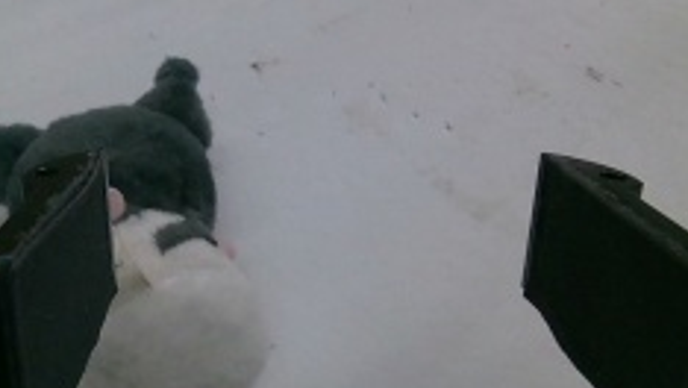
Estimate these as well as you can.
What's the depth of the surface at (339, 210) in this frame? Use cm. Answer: I'd say 23.2 cm.
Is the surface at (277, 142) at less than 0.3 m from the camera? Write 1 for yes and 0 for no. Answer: 1
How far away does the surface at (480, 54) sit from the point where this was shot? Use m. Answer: About 0.294 m.
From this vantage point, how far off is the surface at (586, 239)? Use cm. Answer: Its depth is about 9.4 cm.
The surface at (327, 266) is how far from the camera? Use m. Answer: It's roughly 0.216 m from the lens.
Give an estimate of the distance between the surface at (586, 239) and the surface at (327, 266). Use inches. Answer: Approximately 5.1 in.
